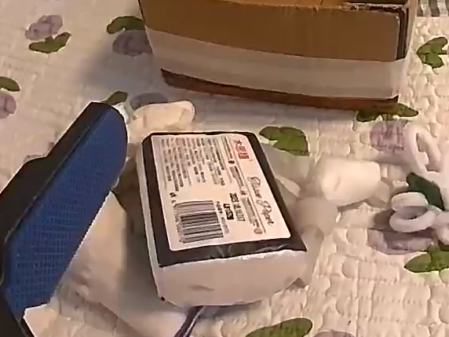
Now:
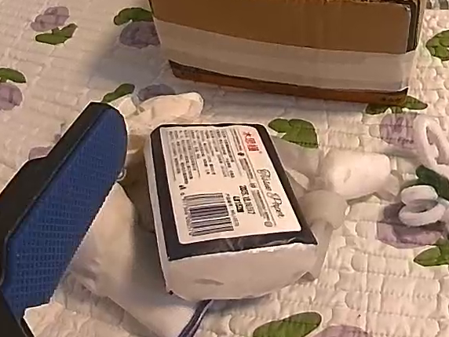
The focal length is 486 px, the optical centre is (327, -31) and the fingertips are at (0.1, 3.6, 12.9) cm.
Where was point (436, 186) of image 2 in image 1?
[426, 193]
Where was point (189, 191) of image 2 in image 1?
[180, 198]
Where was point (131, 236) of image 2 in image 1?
[123, 243]
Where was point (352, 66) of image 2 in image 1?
[343, 74]
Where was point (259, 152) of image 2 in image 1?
[249, 160]
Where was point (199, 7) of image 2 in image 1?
[191, 16]
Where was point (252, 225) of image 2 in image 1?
[242, 232]
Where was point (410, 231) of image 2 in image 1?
[400, 237]
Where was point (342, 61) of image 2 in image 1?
[333, 69]
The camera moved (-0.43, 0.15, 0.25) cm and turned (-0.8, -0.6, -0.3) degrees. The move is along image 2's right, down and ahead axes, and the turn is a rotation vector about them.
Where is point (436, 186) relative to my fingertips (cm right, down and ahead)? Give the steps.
Match in image 1: (426, 193)
Lens distortion: too large to triangulate
Depth by eye ≈ 30.2 cm
Right of the camera ≈ 7.4 cm
Down from the camera ≈ 14.8 cm
Offset = (right, down, depth) − fingertips = (7.4, 14.8, 30.2) − (0.1, 3.6, 12.9) = (7.3, 11.2, 17.3) cm
Would closing now pinch that exact spot? no
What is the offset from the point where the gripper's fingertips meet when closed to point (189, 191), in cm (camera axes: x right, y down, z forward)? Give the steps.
Match in image 1: (180, 198)
Lens distortion: too large to triangulate
Depth by eye ≈ 24.4 cm
Right of the camera ≈ -7.7 cm
Down from the camera ≈ 12.4 cm
Offset = (right, down, depth) − fingertips = (-7.7, 12.4, 24.4) − (0.1, 3.6, 12.9) = (-7.8, 8.8, 11.5) cm
Would closing now pinch that exact spot? no
